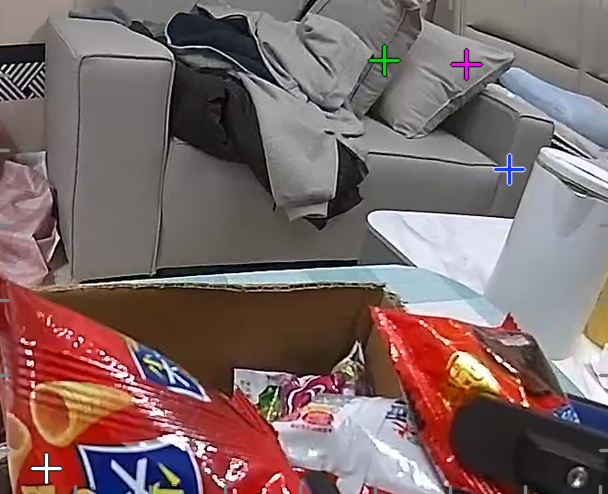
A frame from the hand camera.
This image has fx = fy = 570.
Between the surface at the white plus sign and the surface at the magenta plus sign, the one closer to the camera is the surface at the white plus sign.
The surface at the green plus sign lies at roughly 5.9 ft from the camera.
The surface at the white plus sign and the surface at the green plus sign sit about 6.2 ft from each other.
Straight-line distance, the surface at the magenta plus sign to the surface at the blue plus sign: 1.3 ft.
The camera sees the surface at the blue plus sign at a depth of 6.4 ft.
